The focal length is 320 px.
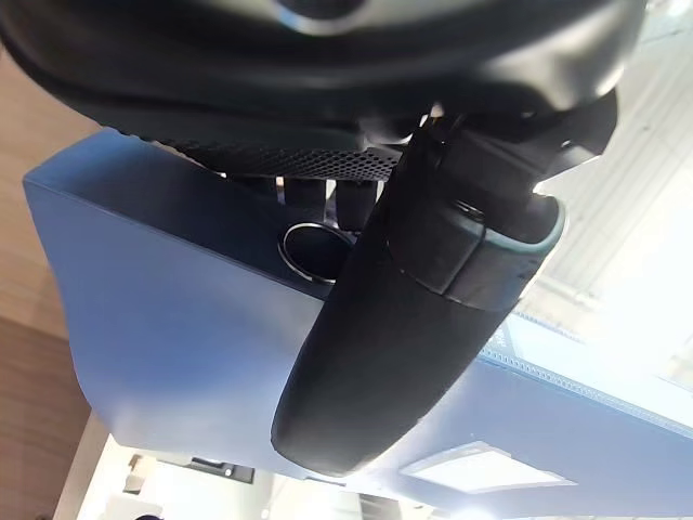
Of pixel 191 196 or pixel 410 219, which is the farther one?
pixel 191 196

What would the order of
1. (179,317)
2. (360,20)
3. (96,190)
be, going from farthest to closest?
(179,317) → (96,190) → (360,20)

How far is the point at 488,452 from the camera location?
0.17 metres

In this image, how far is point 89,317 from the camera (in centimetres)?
11.8

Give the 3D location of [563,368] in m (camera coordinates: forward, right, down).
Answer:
(0.135, 0.086, 0.039)

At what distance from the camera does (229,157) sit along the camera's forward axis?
8.4 centimetres

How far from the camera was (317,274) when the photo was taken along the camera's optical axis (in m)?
0.10

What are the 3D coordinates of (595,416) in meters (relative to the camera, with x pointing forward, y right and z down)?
(0.139, 0.103, 0.061)

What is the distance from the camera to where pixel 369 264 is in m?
0.06

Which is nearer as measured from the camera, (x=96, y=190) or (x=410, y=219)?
(x=410, y=219)

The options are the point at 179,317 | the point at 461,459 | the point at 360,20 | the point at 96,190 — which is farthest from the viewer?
the point at 461,459

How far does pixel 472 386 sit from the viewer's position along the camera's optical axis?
13.3cm

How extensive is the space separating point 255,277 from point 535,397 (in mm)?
121

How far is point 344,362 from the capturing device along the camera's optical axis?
65 mm

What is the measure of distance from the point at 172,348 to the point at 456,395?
0.384 ft

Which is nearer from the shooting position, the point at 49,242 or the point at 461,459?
the point at 49,242

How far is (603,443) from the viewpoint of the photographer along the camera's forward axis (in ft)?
0.50

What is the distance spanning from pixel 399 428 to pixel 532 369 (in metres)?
0.08

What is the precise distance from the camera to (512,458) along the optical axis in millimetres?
168

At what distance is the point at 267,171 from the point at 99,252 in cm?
5.6

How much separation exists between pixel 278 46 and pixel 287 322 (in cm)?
8.1

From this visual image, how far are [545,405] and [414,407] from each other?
0.10 meters

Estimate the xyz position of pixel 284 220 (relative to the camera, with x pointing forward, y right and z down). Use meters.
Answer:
(0.110, -0.025, -0.019)
